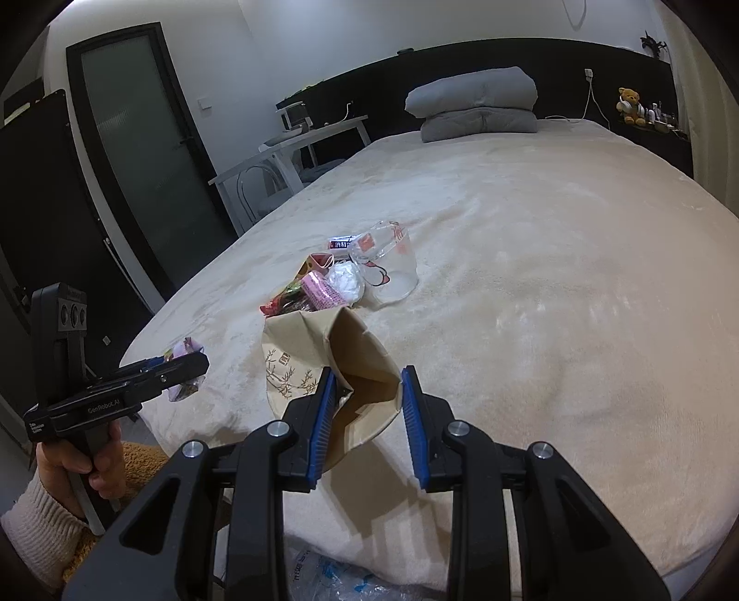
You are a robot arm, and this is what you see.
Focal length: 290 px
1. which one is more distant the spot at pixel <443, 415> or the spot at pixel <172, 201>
spot at pixel <172, 201>
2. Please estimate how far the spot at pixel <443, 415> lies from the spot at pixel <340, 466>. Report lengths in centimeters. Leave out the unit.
16.2
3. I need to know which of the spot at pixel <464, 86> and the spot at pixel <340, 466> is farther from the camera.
spot at pixel <464, 86>
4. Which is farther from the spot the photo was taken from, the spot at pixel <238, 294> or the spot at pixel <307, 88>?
spot at pixel <307, 88>
